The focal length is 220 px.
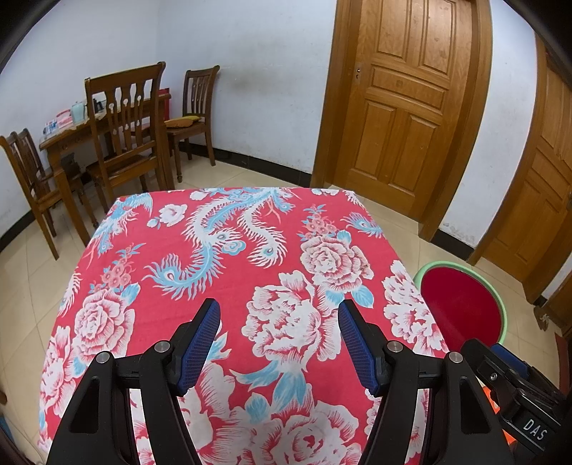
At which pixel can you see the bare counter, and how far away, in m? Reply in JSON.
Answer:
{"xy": [222, 286], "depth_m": 0.280}

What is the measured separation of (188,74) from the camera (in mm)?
1402

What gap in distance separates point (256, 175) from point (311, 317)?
1.641 m

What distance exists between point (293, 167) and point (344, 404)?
5.324 feet

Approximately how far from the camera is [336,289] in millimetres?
293

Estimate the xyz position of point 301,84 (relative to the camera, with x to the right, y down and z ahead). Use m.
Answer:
(0.135, -1.065, 1.185)

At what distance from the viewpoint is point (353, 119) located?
1334 mm

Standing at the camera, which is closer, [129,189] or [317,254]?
[317,254]

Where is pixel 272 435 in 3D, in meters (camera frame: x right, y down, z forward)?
(-0.008, 0.181, 0.152)

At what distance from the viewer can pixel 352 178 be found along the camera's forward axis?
1599 mm

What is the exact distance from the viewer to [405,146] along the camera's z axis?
1.245 metres

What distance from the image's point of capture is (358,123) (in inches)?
52.65

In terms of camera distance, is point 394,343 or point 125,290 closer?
point 394,343

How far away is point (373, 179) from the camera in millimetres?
1512

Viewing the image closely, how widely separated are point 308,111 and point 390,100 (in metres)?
0.579

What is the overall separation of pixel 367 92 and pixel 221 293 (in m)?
1.565

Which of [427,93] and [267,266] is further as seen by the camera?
[427,93]

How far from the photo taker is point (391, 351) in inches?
2.80
